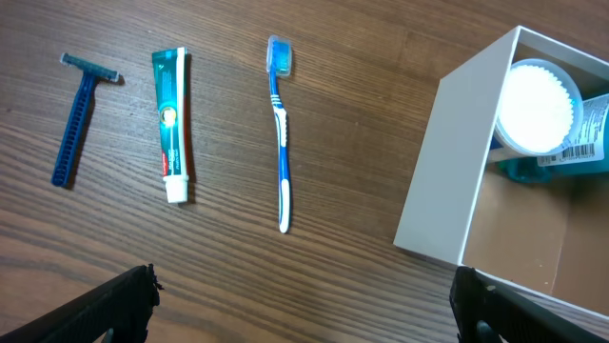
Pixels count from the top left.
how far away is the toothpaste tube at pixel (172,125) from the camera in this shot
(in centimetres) Its depth is about 27.3 centimetres.
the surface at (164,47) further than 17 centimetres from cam yes
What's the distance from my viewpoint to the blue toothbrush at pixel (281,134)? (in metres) The blue toothbrush at pixel (281,134) sits about 0.290 metres away.
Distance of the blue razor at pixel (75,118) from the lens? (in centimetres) Its depth is about 27.5 centimetres.
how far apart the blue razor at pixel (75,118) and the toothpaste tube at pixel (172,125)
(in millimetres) Approximately 89 millimetres.
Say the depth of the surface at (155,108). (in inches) The camera is 11.4 inches from the surface at (155,108).
